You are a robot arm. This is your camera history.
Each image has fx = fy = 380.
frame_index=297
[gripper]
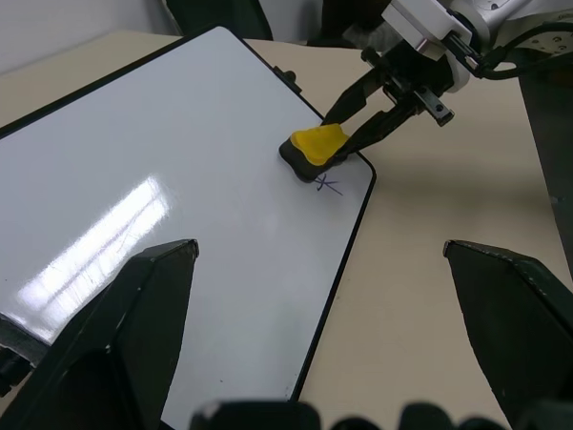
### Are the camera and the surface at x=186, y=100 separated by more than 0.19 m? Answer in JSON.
{"estimate": true}

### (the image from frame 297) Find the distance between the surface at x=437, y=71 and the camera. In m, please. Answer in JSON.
{"estimate_m": 0.282}

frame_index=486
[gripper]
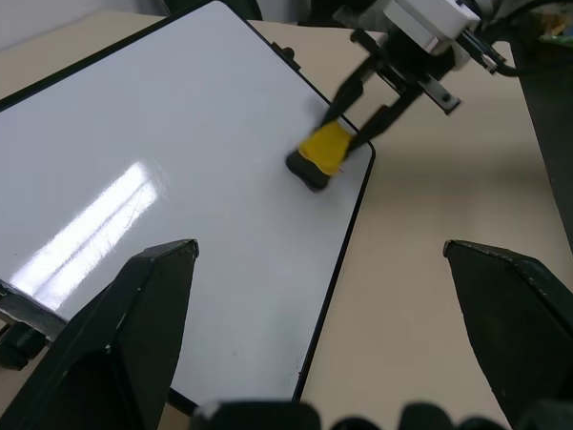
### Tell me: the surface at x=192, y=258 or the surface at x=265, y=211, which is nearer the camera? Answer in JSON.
{"estimate": "surface at x=192, y=258"}

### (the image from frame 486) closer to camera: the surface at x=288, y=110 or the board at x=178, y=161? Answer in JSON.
{"estimate": "board at x=178, y=161"}

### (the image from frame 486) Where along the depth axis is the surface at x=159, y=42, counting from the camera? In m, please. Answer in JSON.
{"estimate_m": 0.251}

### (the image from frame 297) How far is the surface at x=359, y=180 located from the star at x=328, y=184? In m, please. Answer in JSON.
{"estimate_m": 0.044}

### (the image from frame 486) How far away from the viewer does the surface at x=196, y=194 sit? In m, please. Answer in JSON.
{"estimate_m": 0.216}

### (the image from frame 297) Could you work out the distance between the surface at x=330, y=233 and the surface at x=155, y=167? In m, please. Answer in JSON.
{"estimate_m": 0.133}

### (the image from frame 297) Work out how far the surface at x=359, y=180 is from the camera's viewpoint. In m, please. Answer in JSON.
{"estimate_m": 0.341}

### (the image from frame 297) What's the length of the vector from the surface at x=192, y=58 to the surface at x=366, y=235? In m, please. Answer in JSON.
{"estimate_m": 0.193}

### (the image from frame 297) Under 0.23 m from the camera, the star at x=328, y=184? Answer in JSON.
{"estimate": false}

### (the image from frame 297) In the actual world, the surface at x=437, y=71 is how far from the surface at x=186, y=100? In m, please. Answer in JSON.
{"estimate_m": 0.186}

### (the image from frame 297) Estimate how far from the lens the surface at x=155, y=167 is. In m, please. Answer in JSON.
{"estimate_m": 0.219}

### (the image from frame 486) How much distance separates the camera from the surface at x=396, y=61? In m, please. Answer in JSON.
{"estimate_m": 0.269}

